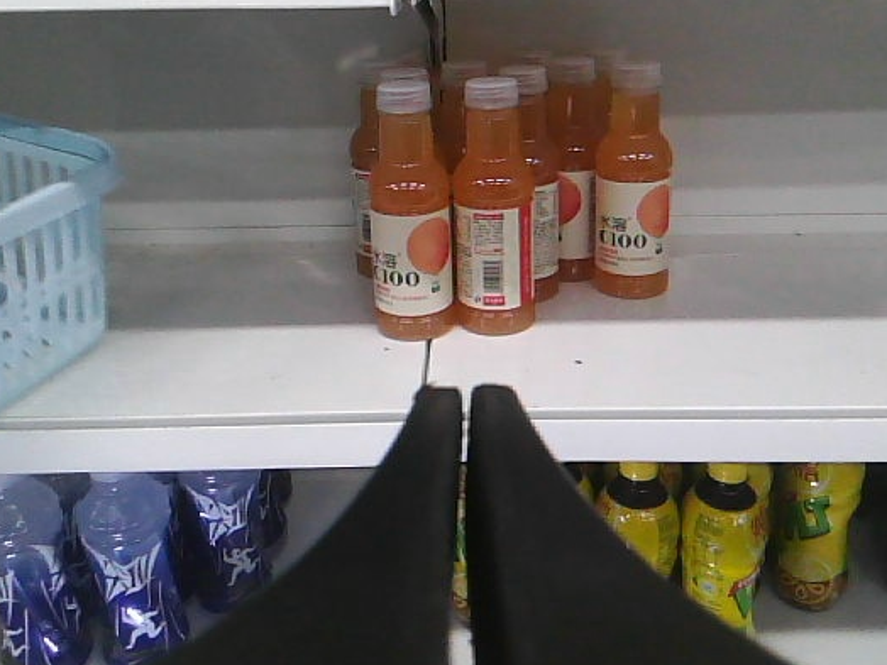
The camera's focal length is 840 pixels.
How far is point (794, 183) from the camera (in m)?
0.848
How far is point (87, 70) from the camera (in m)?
0.829
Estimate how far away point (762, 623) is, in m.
0.758
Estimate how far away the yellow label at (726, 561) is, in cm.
64.4
